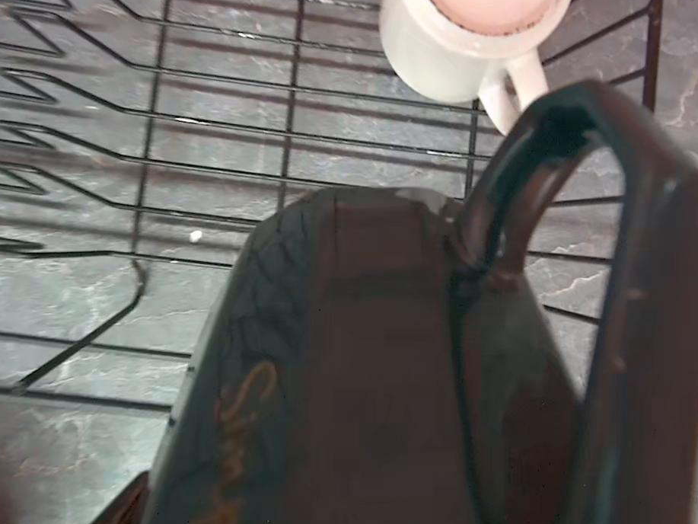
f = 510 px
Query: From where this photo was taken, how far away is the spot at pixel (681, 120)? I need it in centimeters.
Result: 31.9
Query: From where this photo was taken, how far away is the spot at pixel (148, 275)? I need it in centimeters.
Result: 32.3
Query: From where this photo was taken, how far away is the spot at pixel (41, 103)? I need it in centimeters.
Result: 31.4
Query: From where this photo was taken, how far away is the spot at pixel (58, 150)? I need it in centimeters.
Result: 31.6
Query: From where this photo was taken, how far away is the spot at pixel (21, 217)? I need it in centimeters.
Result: 32.0
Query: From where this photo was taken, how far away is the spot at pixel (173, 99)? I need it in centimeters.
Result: 31.5
